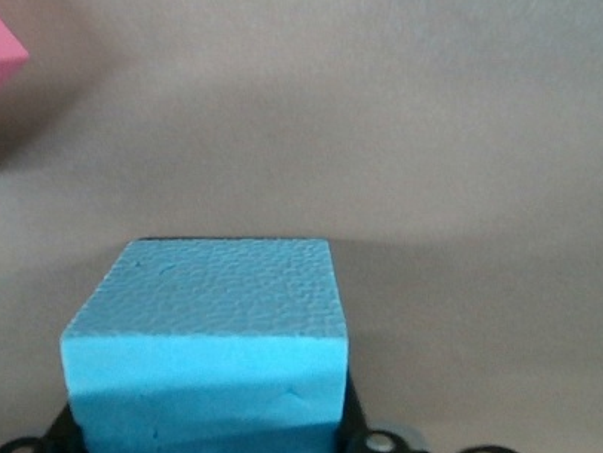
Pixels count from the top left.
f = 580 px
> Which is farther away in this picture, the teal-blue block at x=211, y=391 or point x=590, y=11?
Point x=590, y=11.
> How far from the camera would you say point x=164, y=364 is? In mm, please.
About 119 mm.
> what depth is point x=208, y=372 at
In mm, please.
About 120 mm.
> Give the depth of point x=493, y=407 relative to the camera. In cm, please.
About 19.0 cm.
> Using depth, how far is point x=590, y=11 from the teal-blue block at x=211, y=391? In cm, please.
About 13.4 cm.
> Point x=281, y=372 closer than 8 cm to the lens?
No.
